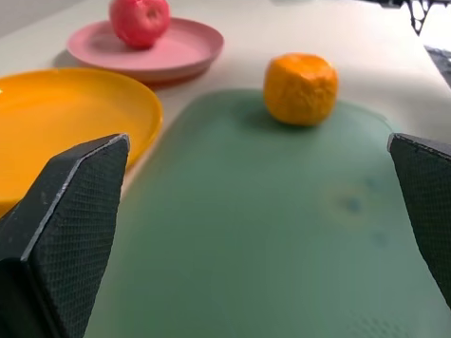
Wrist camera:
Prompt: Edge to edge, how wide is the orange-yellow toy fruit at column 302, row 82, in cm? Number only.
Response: 6.4

